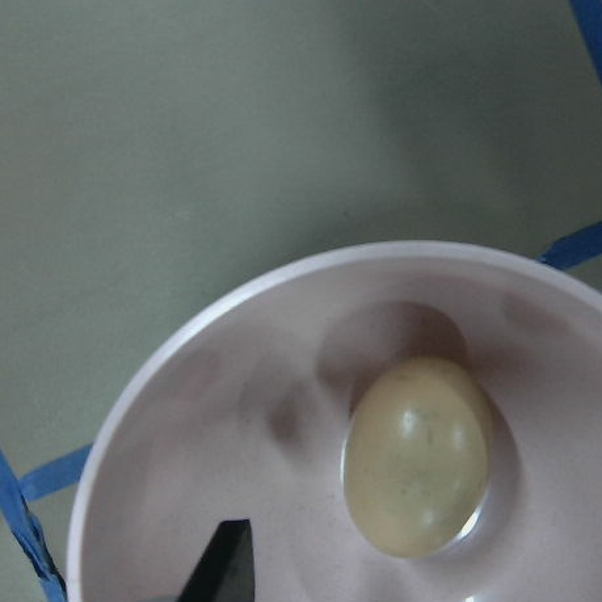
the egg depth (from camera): 16 centimeters
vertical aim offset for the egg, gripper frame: 2 centimeters up
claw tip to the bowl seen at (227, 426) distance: 7 centimeters
